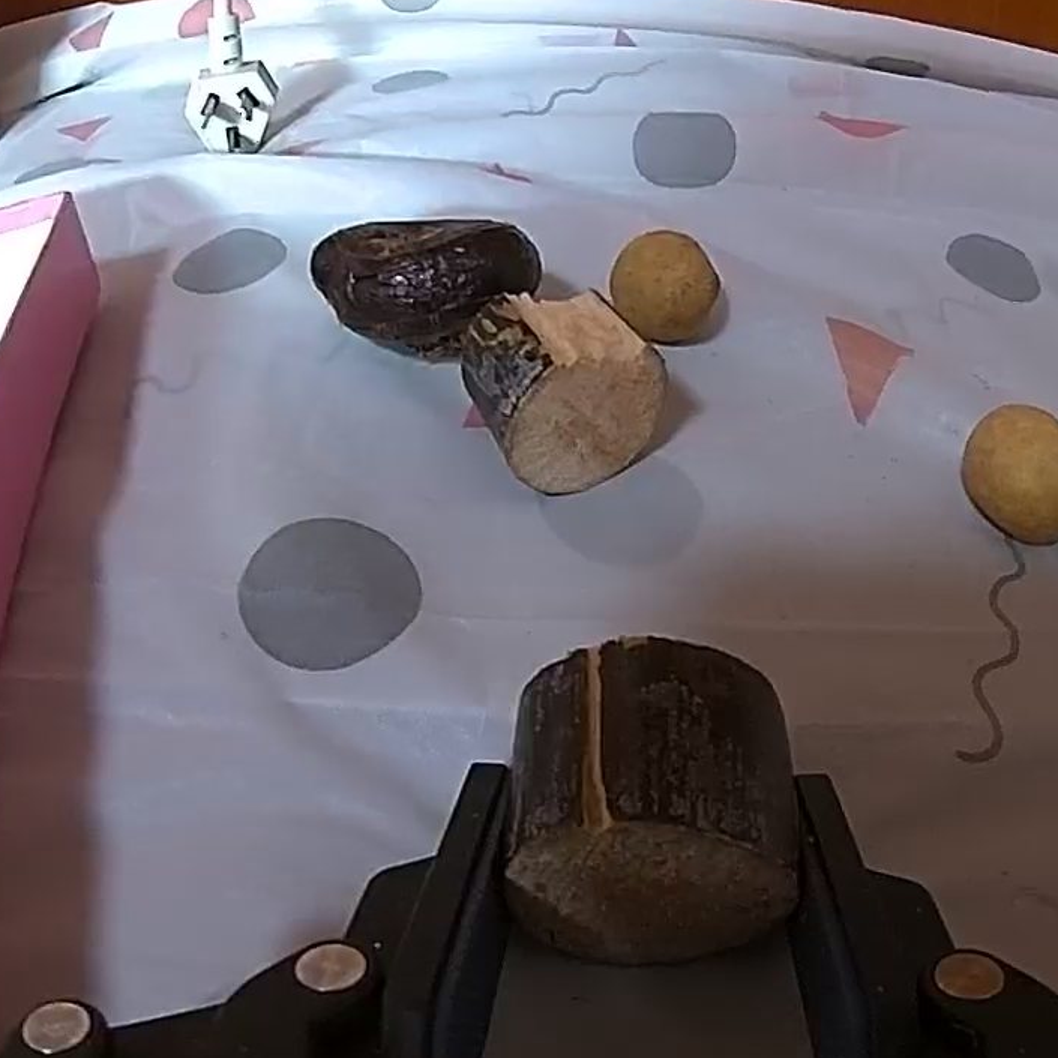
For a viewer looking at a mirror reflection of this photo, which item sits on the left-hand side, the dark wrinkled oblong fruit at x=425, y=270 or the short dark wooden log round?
the short dark wooden log round

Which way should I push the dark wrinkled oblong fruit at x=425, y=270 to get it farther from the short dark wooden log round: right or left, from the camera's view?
left

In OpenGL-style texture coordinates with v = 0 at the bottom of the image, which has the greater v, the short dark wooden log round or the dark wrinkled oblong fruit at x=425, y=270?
the dark wrinkled oblong fruit

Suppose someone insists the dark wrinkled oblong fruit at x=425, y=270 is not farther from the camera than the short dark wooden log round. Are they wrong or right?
wrong

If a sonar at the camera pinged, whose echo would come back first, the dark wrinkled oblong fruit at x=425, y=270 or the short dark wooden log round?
the short dark wooden log round

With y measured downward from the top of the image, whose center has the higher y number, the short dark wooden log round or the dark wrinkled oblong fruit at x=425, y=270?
the short dark wooden log round

